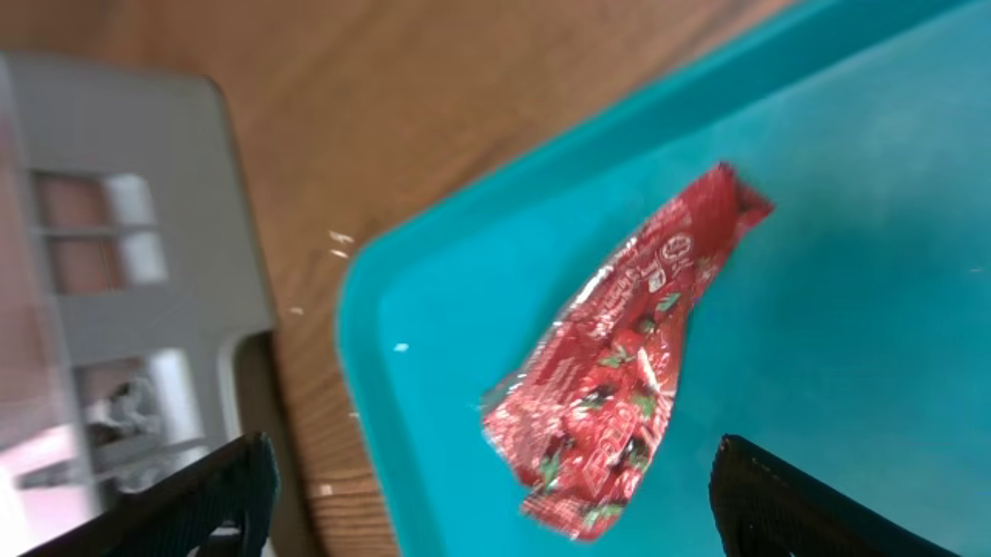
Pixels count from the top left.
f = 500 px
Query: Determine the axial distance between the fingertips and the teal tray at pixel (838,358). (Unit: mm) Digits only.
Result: 53
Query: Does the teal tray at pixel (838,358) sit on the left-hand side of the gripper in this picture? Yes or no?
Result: no
